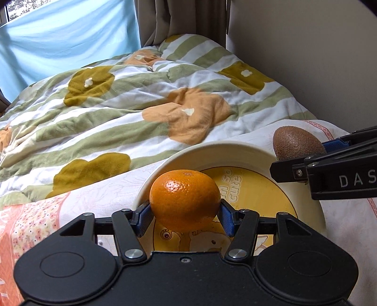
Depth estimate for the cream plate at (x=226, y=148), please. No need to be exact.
20 cm
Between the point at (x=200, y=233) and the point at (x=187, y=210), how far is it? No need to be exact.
6 cm
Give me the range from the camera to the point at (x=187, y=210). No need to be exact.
12 cm
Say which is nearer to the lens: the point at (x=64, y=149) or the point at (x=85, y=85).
the point at (x=64, y=149)
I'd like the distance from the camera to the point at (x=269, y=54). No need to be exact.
78 cm
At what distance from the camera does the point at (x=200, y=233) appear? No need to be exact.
17 cm
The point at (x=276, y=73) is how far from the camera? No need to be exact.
81 cm
